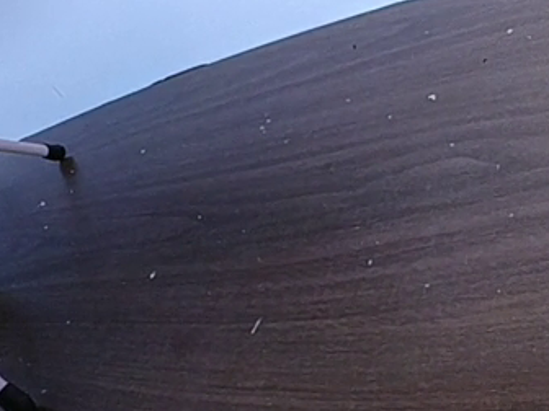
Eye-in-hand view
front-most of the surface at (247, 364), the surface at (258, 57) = surface at (247, 364)
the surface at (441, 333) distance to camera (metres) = 0.238
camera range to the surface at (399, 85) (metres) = 0.385
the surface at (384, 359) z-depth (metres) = 0.243
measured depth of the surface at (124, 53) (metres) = 0.620
